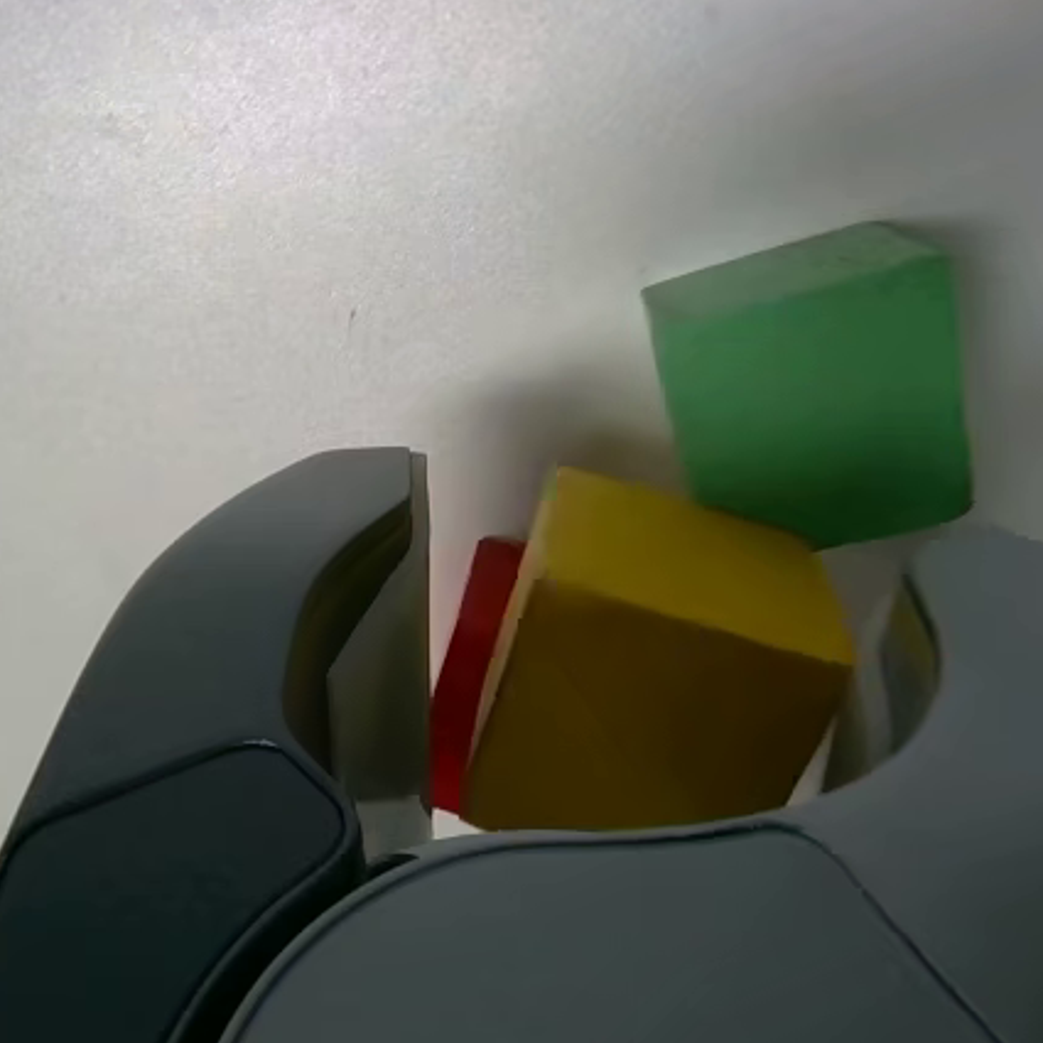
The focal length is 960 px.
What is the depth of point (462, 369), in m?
0.18
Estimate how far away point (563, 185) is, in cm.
16.0
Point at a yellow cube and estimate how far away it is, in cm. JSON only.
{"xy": [671, 671], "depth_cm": 11.3}
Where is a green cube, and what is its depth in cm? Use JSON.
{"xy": [806, 357], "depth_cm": 13.4}
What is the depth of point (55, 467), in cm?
20.5
